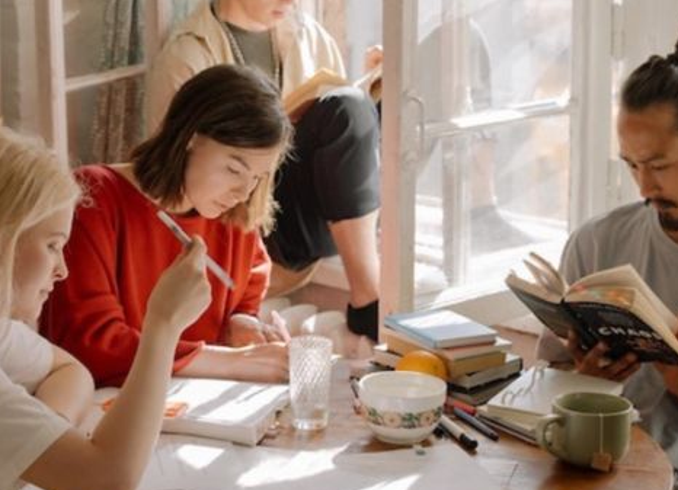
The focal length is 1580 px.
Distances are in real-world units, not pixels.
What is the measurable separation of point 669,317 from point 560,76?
4.47 feet

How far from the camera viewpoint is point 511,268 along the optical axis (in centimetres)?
360

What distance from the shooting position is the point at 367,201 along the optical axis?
3614mm

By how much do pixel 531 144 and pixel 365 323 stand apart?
22.0 inches

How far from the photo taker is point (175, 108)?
2.63m

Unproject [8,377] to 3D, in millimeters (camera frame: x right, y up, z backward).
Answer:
(-431, -173, -2052)

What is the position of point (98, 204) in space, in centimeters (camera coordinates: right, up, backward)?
(-39, 7, -257)

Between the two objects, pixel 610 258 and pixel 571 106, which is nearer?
pixel 610 258

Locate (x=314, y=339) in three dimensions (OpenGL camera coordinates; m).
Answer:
(-0.03, -0.13, -2.25)

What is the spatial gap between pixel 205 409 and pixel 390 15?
1264mm

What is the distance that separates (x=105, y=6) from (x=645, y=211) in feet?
6.12

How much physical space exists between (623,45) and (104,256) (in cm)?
155

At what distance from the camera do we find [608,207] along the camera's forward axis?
3.72 m

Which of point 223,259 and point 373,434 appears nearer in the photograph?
point 373,434

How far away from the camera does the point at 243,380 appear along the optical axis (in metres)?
2.38

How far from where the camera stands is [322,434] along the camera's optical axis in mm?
2175

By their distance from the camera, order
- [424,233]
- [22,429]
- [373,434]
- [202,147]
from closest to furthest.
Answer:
1. [22,429]
2. [373,434]
3. [202,147]
4. [424,233]

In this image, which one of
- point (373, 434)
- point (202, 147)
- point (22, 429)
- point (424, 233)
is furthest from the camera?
point (424, 233)

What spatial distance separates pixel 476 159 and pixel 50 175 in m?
1.69

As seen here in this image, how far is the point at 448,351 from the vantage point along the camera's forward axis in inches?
93.3

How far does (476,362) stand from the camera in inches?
93.6

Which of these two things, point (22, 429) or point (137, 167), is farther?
point (137, 167)

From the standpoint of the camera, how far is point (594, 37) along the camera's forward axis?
3568 millimetres
